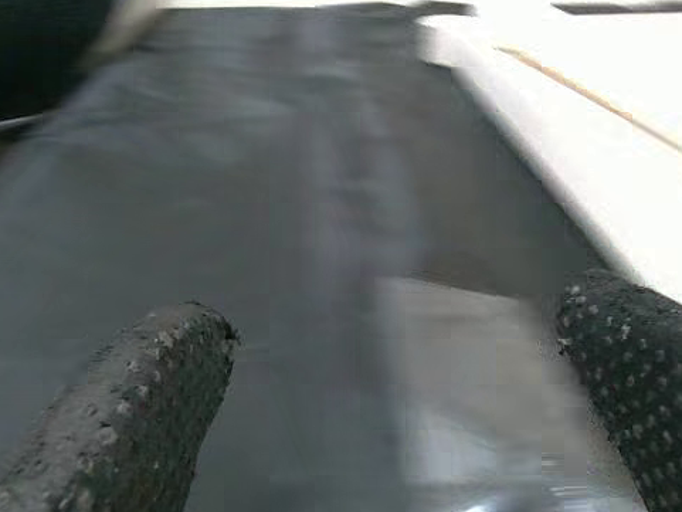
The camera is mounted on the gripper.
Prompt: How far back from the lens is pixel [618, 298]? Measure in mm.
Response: The depth is 88 mm.

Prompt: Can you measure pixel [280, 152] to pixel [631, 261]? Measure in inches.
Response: Best guess: 8 in.

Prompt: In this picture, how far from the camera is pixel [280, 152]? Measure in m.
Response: I'd say 0.36 m.

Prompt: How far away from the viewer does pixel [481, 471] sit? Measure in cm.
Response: I'd say 18 cm.

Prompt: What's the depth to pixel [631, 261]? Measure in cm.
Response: Somewhere near 25 cm.

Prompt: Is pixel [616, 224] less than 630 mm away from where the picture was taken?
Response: Yes.

